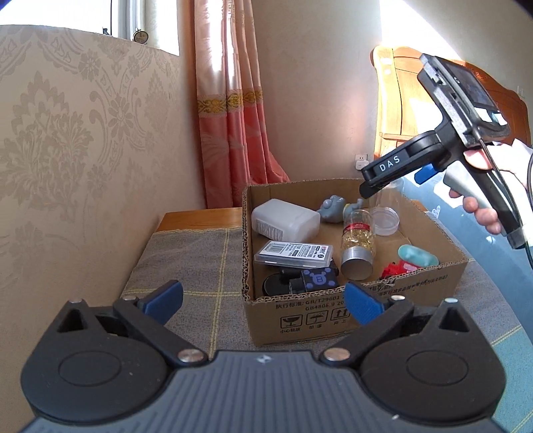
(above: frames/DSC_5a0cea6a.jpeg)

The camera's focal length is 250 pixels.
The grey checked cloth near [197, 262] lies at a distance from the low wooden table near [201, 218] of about 5.4in.
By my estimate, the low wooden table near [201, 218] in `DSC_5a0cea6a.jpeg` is 18.2in from the camera.
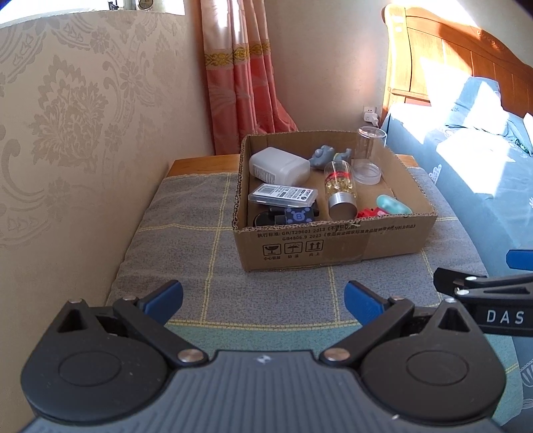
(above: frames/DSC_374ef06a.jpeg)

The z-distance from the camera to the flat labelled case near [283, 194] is 13.2in.
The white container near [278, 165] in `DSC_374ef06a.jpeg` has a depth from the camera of 14.6in.
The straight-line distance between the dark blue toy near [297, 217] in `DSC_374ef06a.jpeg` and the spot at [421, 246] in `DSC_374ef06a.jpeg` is 7.1in.
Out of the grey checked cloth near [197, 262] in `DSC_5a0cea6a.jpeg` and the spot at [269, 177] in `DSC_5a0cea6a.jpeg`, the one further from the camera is the spot at [269, 177] in `DSC_5a0cea6a.jpeg`.
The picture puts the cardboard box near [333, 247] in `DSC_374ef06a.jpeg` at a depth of 10.9in.
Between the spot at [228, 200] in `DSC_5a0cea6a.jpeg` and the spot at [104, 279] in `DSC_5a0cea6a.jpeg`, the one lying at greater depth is the spot at [228, 200] in `DSC_5a0cea6a.jpeg`.
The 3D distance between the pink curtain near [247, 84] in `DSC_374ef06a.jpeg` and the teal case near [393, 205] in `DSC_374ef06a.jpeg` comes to 27.8in.
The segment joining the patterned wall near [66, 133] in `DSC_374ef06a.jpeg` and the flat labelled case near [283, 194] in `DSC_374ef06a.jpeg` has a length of 11.6in.
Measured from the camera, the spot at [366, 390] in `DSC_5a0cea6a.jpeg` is 1.7in away.
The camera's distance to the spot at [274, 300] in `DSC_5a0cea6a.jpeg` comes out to 7.6in.
